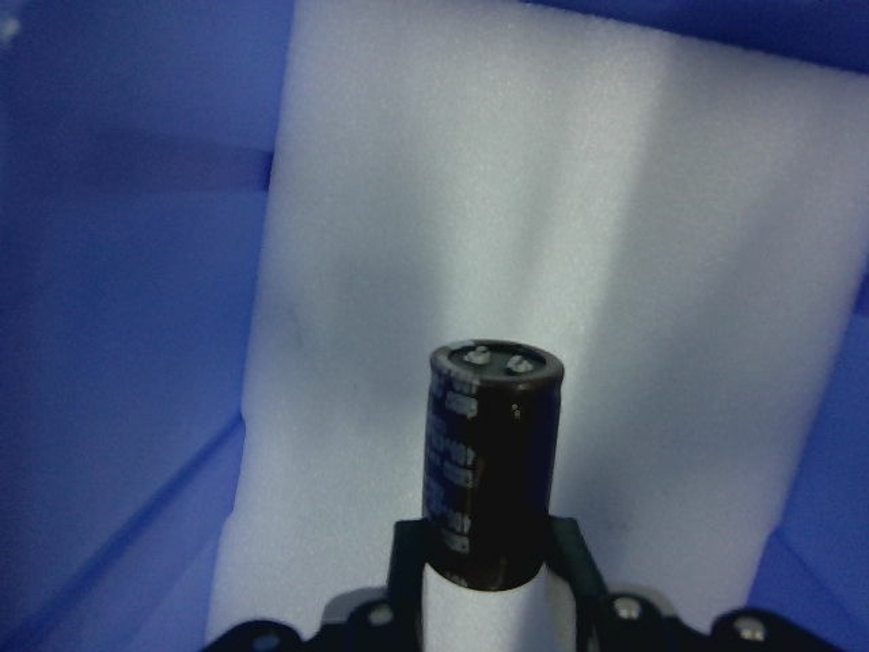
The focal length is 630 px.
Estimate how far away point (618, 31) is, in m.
0.191
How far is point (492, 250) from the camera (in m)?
0.205
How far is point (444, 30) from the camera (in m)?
0.193
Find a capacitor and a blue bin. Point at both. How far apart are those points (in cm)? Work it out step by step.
Capacitor: pixel (493, 390), depth ~ 13.6 cm
Blue bin: pixel (140, 105), depth ~ 12.4 cm
Gap across the image ~ 9.2 cm
Depth gap = 13.6 - 12.4 = 1.2 cm
Straight-line distance = sqrt(gap across the image**2 + depth gap**2) = sqrt(9.2**2 + 1.2**2) = 9.3 cm
